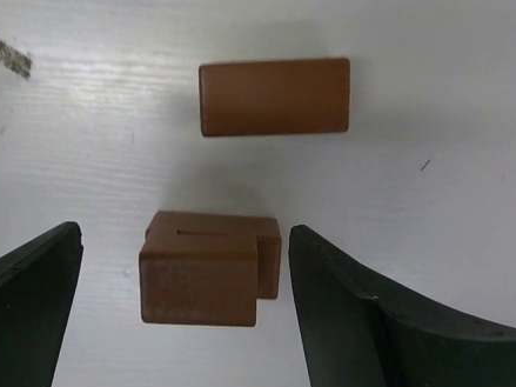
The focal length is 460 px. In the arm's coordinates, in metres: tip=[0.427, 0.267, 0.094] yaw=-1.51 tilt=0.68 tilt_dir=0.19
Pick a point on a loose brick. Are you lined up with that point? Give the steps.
Loose brick: pixel (275, 97)
Going straight down, the gripper lands at: (207, 184)
Gap right in the picture ≈ 0.030 m
Gap up in the picture ≈ 0.042 m
Picture right, in the arm's axes = (cos(yaw), sin(yaw)) = (cos(-1.51), sin(-1.51)) = (0.061, -0.998)
Picture up, in the arm's axes = (-sin(yaw), cos(yaw)) = (0.998, 0.061)
Move = gap right × picture right + gap up × picture up = 0.030 × (0.061, -0.998) + 0.042 × (0.998, 0.061) = (0.044, -0.027) m
Goal = tip + move = (0.427, 0.267) + (0.044, -0.027) = (0.471, 0.240) m
Length of the move = √(0.044² + (-0.027)²) = 0.052 m
Lined up (within 0.02 m)? 0.052 ≥ 0.02, so no
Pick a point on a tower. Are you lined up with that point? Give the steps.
Tower: pixel (202, 279)
Going straight down, the gripper lands at: (207, 184)
Gap right in the picture ≈ 0.004 m
Gap up in the picture ≈ -0.023 m
Picture right, in the arm's axes = (cos(yaw), sin(yaw)) = (cos(-1.51), sin(-1.51)) = (0.061, -0.998)
Picture up, in the arm's axes = (-sin(yaw), cos(yaw)) = (0.998, 0.061)
Move = gap right × picture right + gap up × picture up = 0.004 × (0.061, -0.998) + (-0.023) × (0.998, 0.061) = (-0.023, -0.005) m
Goal = tip + move = (0.427, 0.267) + (-0.023, -0.005) = (0.404, 0.262) m
Length of the move = √((-0.023)² + (-0.005)²) = 0.024 m
Lined up (within 0.02 m)? 0.024 ≥ 0.02, so no
